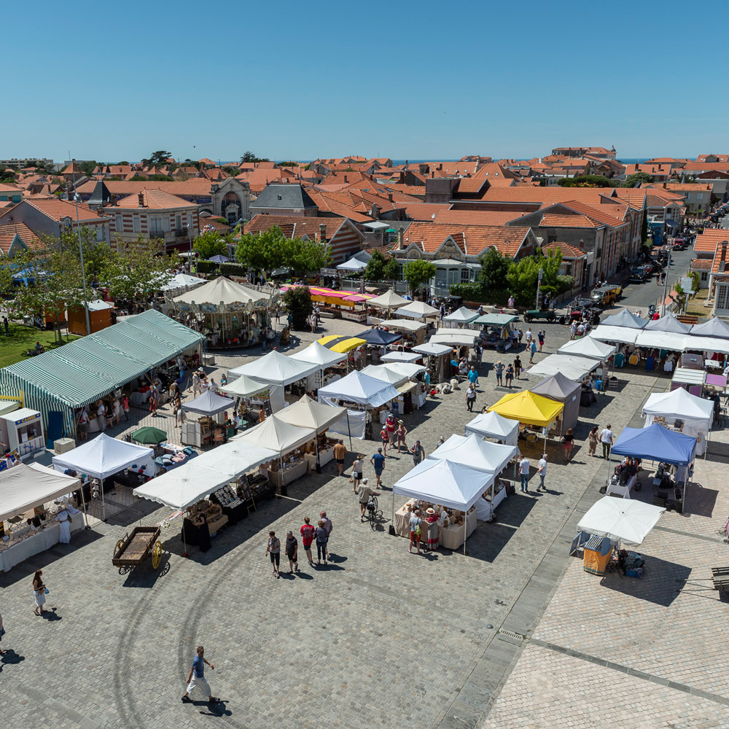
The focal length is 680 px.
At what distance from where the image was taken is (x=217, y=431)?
2238 centimetres

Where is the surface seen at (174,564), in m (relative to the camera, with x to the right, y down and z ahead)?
(-4.35, 4.59, 15.52)

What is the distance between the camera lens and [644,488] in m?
19.3

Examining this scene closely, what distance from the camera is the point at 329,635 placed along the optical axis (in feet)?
42.2

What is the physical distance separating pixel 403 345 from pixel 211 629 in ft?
66.2

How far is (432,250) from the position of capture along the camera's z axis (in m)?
48.5

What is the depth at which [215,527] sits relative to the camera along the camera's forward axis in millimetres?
16766

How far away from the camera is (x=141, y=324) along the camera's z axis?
28.7 metres

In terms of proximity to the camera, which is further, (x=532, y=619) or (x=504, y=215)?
(x=504, y=215)

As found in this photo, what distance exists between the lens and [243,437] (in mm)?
19406

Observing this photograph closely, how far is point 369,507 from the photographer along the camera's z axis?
17.2 m

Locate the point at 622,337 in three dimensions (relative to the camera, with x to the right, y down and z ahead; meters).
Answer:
(11.85, -1.22, 31.14)

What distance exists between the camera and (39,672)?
39.0 feet

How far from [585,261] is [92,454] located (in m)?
42.7

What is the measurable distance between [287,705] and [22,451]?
13.9 metres

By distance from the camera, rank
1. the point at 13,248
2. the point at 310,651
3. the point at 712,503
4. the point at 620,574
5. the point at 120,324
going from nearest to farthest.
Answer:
the point at 310,651 < the point at 620,574 < the point at 712,503 < the point at 120,324 < the point at 13,248

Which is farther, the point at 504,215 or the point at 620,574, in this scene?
the point at 504,215

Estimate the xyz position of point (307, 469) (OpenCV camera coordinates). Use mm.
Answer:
(-1720, 3144, 20359)

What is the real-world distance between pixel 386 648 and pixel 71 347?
1764 centimetres

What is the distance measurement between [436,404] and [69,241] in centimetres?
2691

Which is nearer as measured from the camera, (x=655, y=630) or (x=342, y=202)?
(x=655, y=630)

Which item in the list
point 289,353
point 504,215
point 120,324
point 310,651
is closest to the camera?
point 310,651

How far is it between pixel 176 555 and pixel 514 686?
828cm
